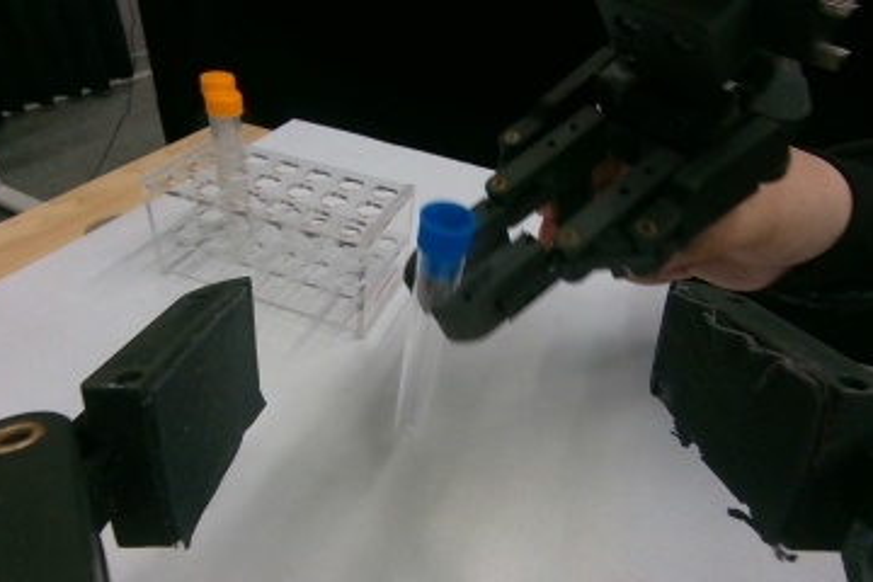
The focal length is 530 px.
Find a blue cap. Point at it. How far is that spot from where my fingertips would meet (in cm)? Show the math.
Where the fingertips would meet: at (452, 326), depth ≈ 11.4 cm
Blue cap: at (447, 219), depth ≈ 15.6 cm
Ahead = object depth - fingertip depth = 15.6 - 11.4 = 4.2 cm
Right of the fingertips ≈ 0.2 cm
Down from the fingertips ≈ -2.9 cm
Total distance = √(ahead² + right² + down²) = √(4.2² + 0.2² + (-2.9)²) = 5.1 cm
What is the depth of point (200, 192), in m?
0.323
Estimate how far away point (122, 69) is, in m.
2.332
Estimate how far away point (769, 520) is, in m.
0.072
